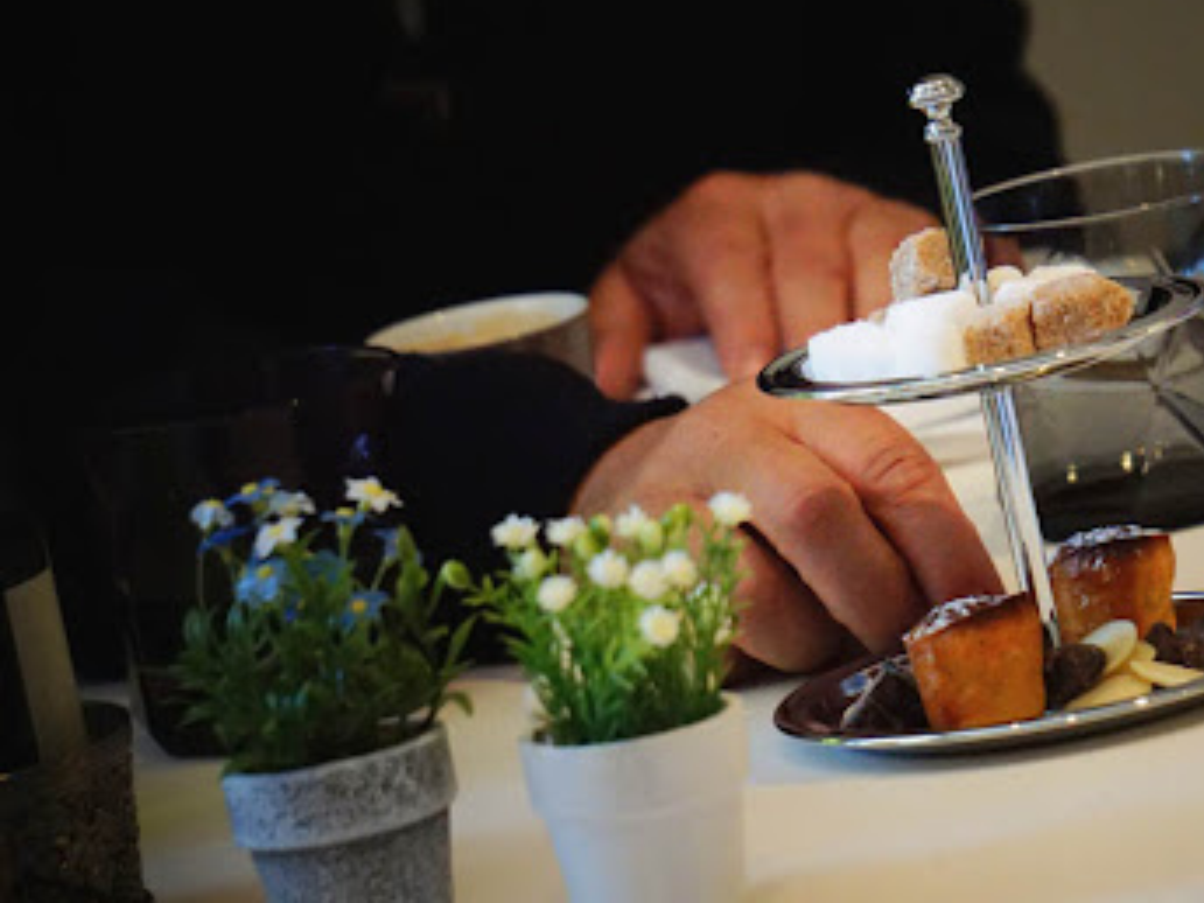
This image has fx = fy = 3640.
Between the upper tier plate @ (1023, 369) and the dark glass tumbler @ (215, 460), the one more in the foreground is the upper tier plate.
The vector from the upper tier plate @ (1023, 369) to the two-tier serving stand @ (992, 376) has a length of 0.008 m.
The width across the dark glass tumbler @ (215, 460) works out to 0.069 m.
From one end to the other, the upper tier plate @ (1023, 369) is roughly 0.113 m.
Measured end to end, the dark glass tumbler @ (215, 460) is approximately 0.112 m.
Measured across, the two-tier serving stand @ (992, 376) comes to 0.148 m.
